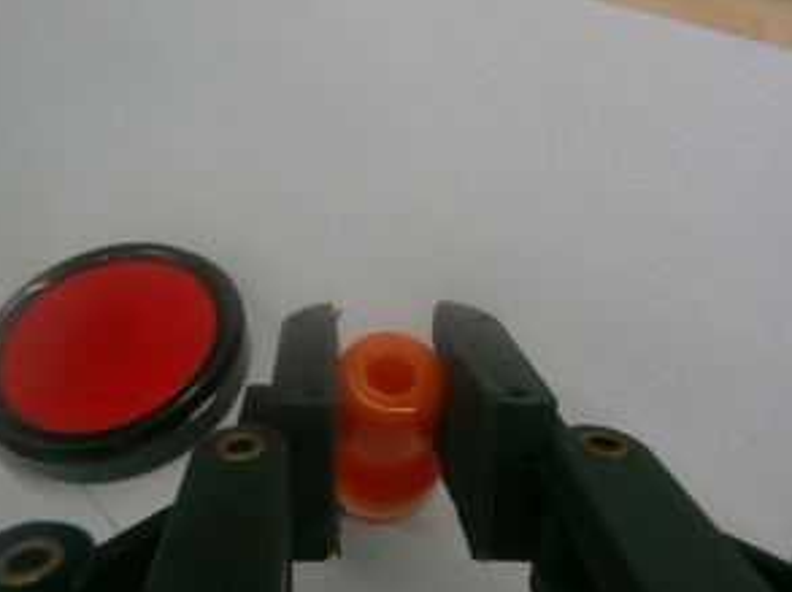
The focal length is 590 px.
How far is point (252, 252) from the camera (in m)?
0.184
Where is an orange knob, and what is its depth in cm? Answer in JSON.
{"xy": [393, 379], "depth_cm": 9.4}
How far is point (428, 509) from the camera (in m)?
0.127
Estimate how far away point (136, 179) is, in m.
0.212
